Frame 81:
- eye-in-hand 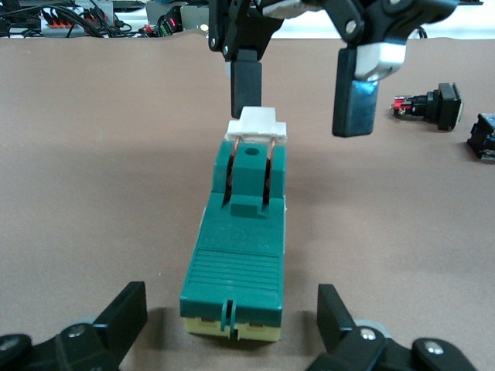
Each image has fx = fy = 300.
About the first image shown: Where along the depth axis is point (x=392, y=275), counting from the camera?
Close to 16.8cm.
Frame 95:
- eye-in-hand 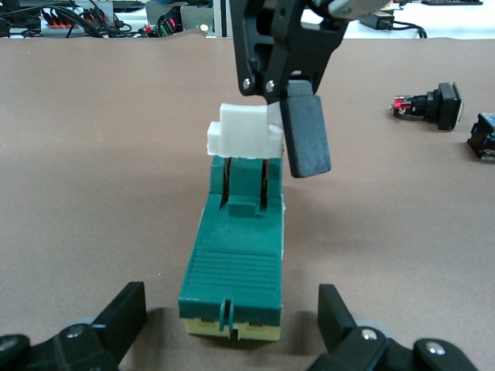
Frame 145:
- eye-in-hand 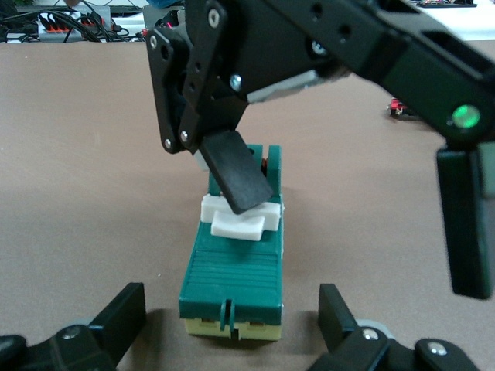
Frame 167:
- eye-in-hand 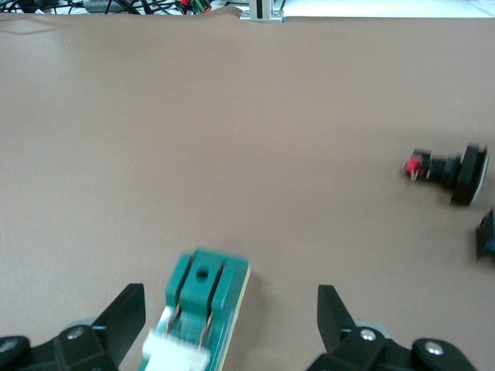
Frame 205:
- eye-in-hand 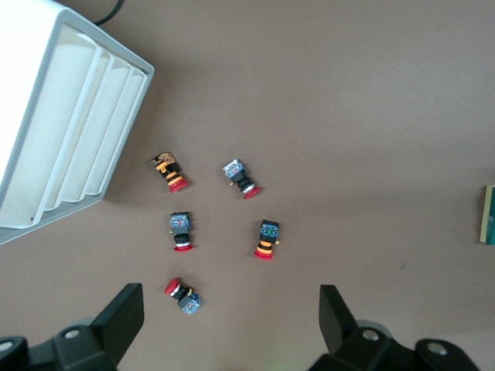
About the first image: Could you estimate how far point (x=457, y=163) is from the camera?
Roughly 25.8cm from the viewpoint.
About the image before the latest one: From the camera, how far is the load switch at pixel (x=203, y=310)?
About 19.0cm.
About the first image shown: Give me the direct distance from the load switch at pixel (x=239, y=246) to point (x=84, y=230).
Estimated: 11.6cm.
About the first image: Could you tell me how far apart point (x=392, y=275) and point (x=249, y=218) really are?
Somewhere around 8.8cm.
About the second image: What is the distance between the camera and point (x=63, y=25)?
Approximately 68.1cm.
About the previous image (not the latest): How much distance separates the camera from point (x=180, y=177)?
Maybe 32.1cm.
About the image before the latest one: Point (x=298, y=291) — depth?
That's 23.5cm.
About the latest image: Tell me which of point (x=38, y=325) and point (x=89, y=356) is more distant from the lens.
My answer is point (x=38, y=325).
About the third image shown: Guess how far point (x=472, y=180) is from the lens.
It's 7.6cm away.
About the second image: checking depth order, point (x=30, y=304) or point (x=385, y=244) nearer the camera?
I'd say point (x=30, y=304).
